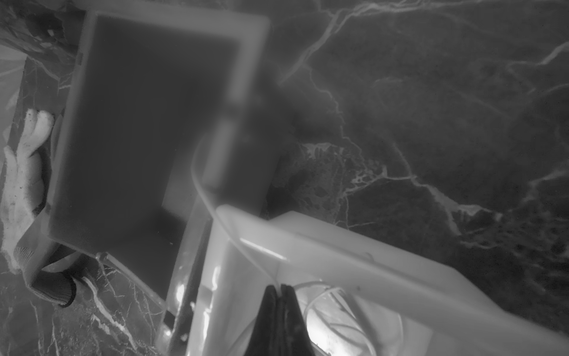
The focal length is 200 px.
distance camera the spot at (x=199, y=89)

17.8 cm

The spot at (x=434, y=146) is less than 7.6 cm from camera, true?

no

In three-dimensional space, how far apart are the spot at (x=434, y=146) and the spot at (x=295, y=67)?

10.6 cm

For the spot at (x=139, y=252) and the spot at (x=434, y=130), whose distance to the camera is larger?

the spot at (x=139, y=252)

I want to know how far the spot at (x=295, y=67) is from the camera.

15.1 cm

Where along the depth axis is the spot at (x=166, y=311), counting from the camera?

8.9 cm

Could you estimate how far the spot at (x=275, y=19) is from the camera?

15.7 cm

